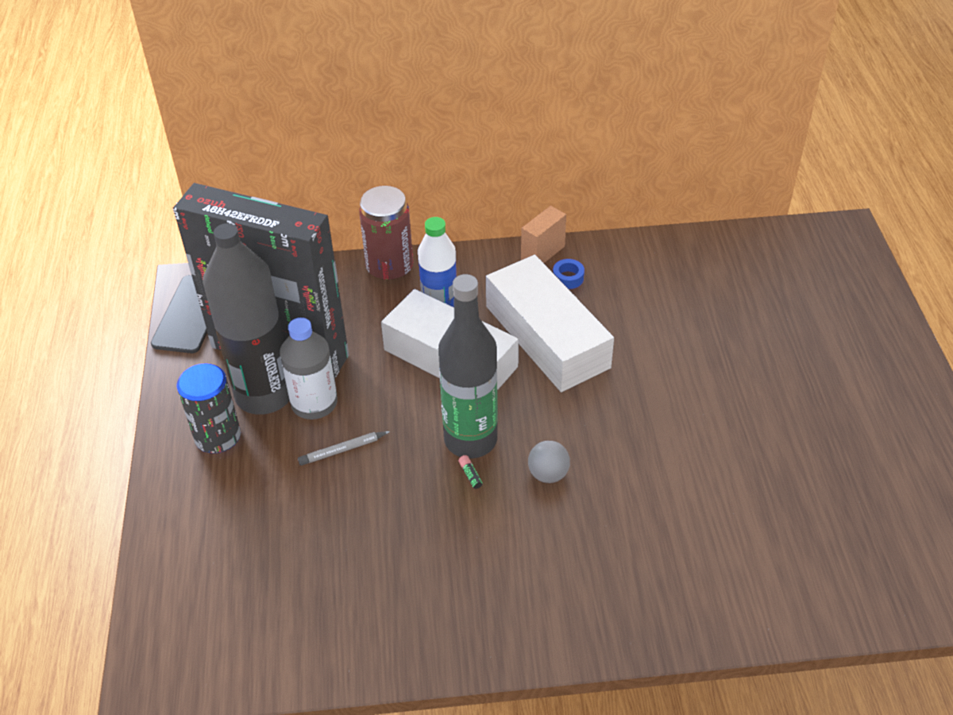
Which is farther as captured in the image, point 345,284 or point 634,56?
point 634,56

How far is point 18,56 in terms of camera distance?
354.2 cm

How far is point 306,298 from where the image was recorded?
155.9 cm

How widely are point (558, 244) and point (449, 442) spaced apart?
17.39 inches

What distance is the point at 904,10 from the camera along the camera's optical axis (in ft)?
11.901

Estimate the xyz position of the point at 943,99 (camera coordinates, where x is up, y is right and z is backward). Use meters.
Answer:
(0.749, 1.358, -3.301)

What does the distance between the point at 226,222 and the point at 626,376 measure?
2.014ft

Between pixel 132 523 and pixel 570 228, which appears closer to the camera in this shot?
pixel 132 523

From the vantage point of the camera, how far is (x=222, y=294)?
146.6cm

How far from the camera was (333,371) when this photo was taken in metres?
1.668

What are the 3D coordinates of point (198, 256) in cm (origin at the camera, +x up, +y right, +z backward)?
(14.1, -38.7, -158.0)

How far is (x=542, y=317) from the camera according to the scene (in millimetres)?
1666

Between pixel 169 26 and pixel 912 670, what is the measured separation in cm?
175.5

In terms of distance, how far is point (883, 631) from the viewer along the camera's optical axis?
54.64 inches

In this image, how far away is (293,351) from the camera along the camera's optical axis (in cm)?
154.6

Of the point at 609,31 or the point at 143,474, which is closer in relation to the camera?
the point at 143,474

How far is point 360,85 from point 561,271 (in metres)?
0.532
